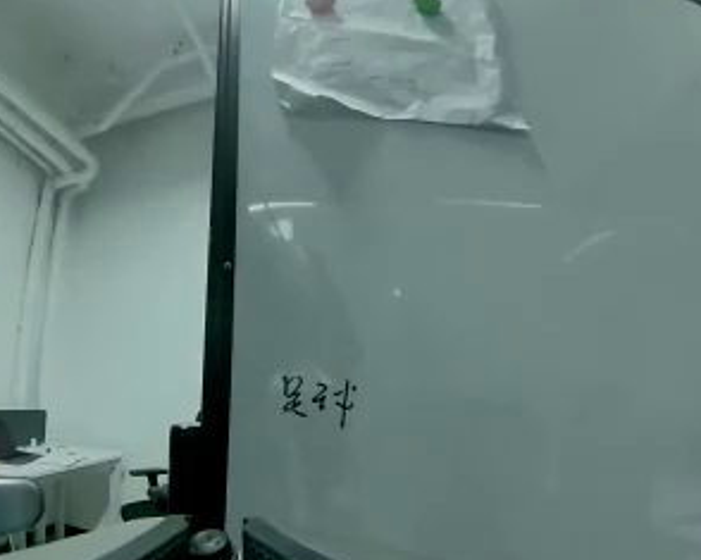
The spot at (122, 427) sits 1.869 m from the camera.
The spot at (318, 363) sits 0.232 m from the camera.
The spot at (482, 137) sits 0.295 m from the camera.
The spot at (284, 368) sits 0.229 m from the camera.
